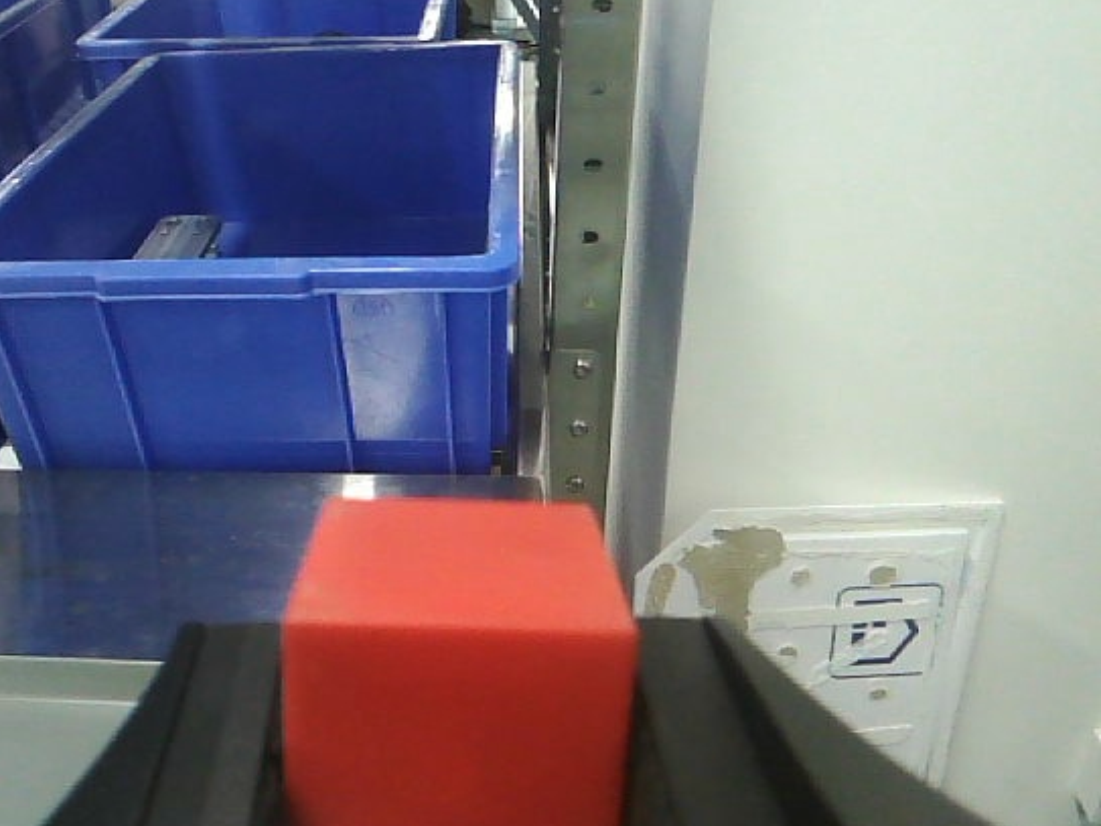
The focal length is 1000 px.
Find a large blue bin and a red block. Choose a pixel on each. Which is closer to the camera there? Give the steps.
Large blue bin: pixel (337, 343), depth ≈ 57.5 cm
Red block: pixel (463, 638), depth ≈ 8.7 cm
Comparison: 8.7 < 57.5
Answer: red block
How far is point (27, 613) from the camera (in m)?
0.506
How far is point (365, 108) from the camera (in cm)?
94.2
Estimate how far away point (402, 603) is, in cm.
9.0
